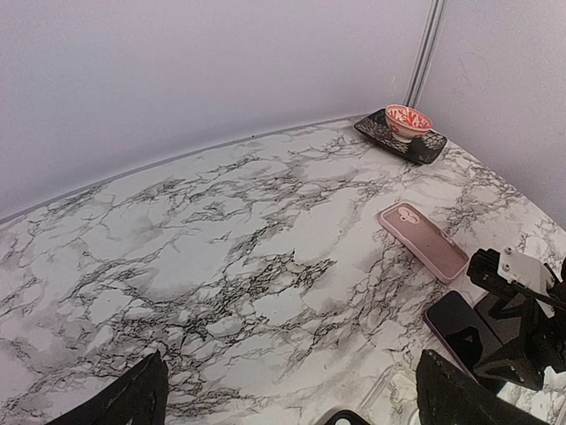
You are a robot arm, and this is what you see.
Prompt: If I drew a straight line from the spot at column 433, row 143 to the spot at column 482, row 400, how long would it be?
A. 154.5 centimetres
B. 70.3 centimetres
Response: B. 70.3 centimetres

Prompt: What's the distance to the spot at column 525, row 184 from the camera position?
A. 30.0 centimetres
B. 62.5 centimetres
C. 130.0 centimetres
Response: B. 62.5 centimetres

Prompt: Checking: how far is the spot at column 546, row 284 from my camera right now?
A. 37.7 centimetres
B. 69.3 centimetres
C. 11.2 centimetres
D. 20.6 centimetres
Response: D. 20.6 centimetres

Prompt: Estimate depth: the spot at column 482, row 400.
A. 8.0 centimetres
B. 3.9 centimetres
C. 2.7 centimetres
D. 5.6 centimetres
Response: D. 5.6 centimetres

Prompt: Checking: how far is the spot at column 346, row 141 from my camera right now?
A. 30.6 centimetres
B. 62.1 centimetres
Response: B. 62.1 centimetres

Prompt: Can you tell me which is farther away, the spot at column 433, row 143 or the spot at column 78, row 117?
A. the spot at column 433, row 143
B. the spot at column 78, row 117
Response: A. the spot at column 433, row 143

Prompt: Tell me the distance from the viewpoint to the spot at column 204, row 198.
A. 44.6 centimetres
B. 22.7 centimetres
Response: A. 44.6 centimetres

